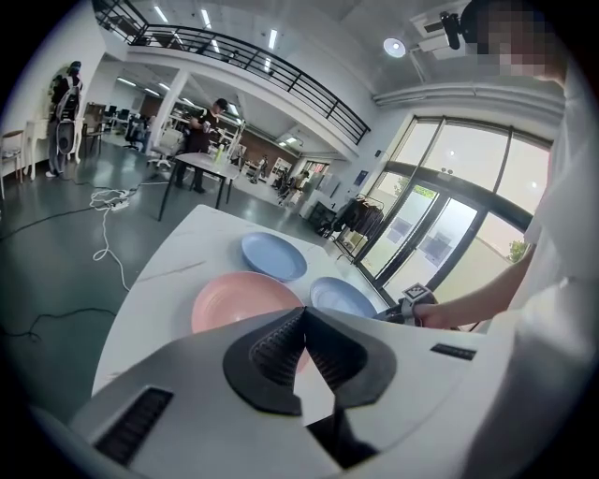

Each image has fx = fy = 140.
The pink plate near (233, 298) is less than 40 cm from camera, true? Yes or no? Yes
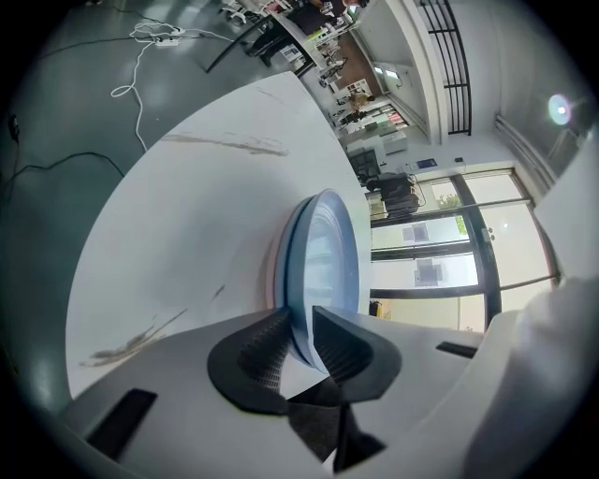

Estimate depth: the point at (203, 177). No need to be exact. Roughly 11 cm
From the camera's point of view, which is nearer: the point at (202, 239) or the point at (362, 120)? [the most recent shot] The point at (202, 239)
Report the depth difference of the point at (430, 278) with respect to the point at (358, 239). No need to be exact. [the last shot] Roughly 153 cm
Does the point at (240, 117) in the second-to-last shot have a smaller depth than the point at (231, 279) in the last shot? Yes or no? No
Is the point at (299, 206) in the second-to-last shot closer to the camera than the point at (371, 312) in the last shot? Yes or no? No
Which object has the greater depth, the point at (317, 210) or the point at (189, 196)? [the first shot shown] The point at (317, 210)
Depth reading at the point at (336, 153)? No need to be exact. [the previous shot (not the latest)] Roughly 471 cm
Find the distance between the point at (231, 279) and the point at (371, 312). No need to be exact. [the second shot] Roughly 255 cm
